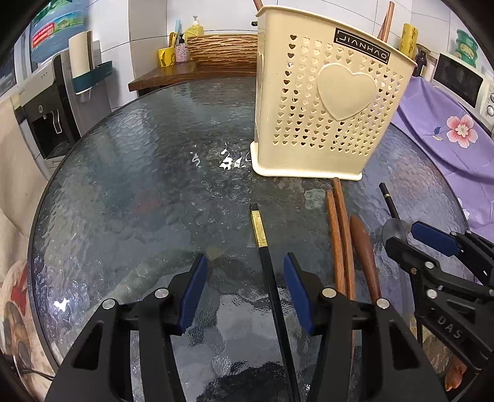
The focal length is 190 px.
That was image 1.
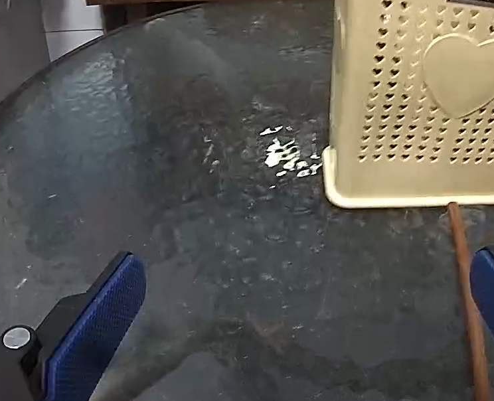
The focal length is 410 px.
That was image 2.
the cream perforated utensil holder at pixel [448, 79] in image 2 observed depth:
181 mm
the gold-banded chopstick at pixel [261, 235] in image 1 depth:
139 mm
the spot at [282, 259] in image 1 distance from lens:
135 mm
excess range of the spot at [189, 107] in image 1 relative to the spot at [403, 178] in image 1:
84 mm
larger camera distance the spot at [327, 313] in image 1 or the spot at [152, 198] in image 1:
the spot at [152, 198] in image 1
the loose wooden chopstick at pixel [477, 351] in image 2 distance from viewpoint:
168 mm
